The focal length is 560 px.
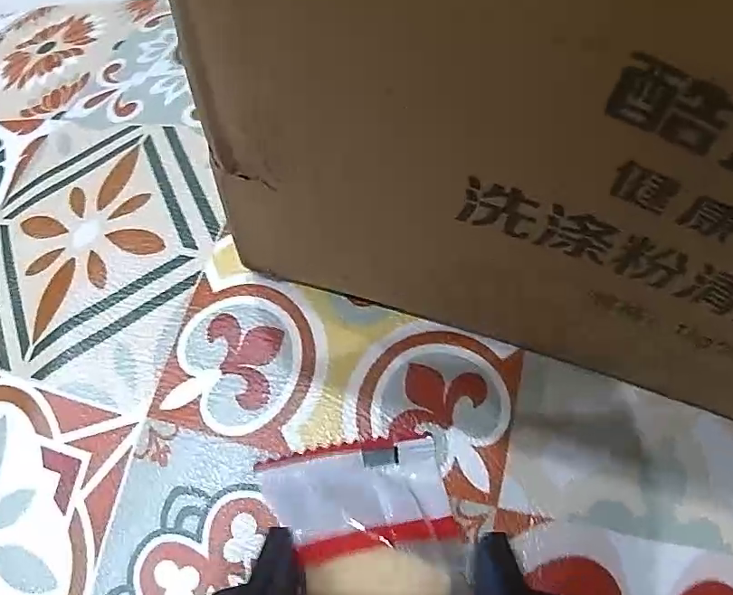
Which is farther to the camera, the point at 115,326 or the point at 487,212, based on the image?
the point at 115,326

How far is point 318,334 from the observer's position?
0.471ft

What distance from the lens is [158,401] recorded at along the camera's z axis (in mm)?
134

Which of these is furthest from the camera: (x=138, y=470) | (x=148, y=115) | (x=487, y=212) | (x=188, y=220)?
(x=148, y=115)

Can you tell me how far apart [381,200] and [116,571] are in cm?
10.4

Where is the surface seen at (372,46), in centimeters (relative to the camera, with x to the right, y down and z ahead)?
(0.1, -3.5, 7.3)

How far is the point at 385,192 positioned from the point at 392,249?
0.74 inches

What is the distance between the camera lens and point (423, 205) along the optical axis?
4.00 inches

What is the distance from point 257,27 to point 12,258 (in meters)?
0.131

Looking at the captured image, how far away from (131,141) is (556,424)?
6.48 inches

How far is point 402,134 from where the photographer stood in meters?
0.087

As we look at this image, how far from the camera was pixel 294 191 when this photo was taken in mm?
109

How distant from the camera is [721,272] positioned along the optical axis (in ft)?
0.279

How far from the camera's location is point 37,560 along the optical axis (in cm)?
11.3

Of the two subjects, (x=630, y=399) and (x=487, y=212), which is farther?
(x=630, y=399)

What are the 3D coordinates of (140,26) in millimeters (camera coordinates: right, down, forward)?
(-101, -128, 219)

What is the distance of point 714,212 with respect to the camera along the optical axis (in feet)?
0.245
